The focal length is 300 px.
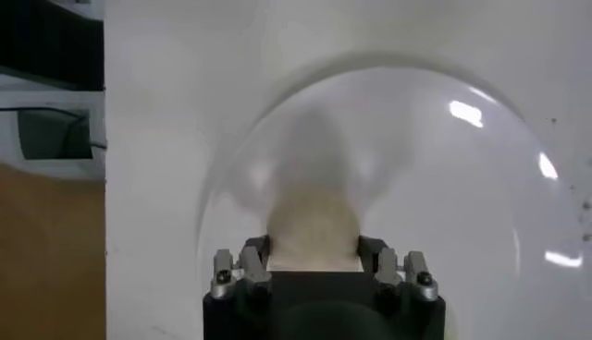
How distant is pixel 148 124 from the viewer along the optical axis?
0.26 metres

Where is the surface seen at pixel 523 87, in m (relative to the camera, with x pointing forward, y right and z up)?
(0.274, 0.204, 0.077)

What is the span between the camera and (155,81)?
10.20 inches

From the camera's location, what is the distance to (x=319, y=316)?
0.419 ft

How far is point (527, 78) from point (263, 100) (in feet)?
0.79

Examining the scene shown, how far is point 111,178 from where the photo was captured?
256 millimetres

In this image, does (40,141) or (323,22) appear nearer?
(323,22)

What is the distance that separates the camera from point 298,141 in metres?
0.25

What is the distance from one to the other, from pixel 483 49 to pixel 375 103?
121 millimetres

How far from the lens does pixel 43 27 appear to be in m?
0.58

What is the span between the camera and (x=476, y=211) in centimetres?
26.3

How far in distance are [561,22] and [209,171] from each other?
346mm

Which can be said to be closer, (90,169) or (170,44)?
(170,44)

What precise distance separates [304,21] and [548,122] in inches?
9.45

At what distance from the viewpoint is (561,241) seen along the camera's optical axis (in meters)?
0.25

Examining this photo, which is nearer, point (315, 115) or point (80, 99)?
point (315, 115)

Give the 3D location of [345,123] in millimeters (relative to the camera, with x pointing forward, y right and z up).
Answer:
(251, 38, 40)

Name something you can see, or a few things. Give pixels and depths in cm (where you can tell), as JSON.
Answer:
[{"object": "baozi", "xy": [313, 226]}, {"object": "white plate", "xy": [444, 186], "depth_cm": 26.4}]
